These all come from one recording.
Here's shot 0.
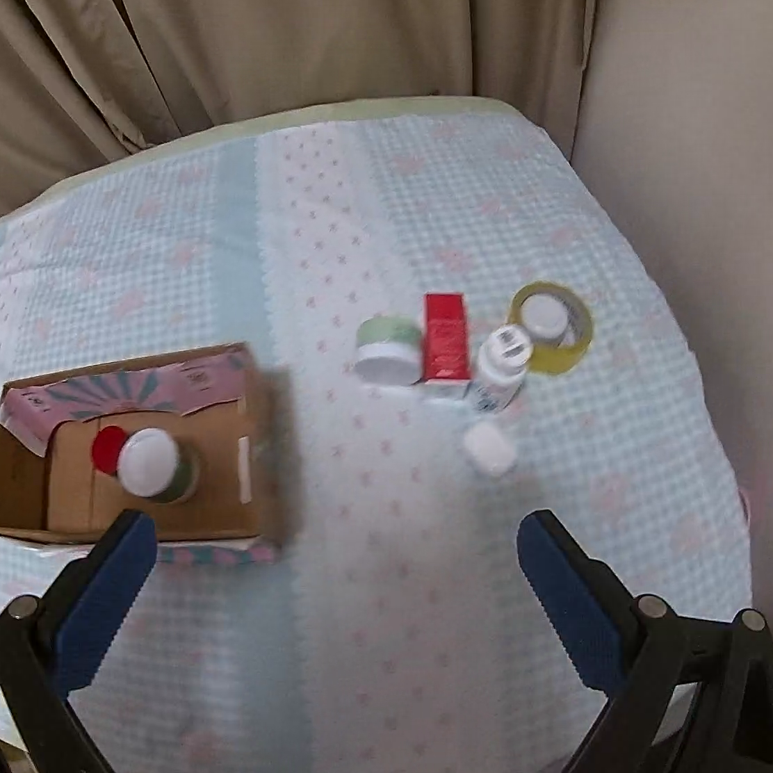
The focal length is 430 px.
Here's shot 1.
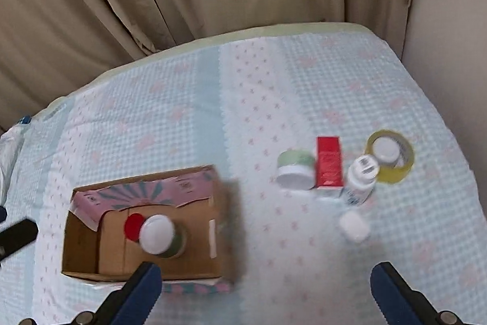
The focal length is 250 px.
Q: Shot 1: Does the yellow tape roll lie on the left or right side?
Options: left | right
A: right
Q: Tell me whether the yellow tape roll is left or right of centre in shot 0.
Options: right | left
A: right
